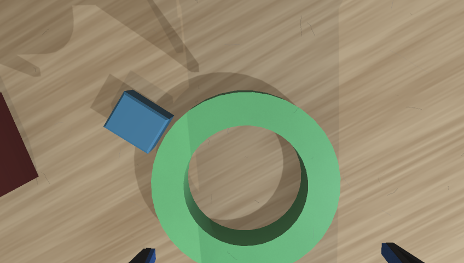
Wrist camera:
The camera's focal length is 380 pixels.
* **hand lateral shift for the block @ <138, 120> (centimeters; positive means right):** -7
* **the roll of tape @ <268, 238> left/right from fingers (centimeters; count right as positive):** 1
* **lateral correction for point <46, 5>:** left
* **left-right and up-down from the gripper's centerline to point <108, 7> (centimeters; positive means right and up):** -9, 10
* **gripper aim correction toward point <290, 69> (centimeters; use signs: + is right and up):** 3, 6
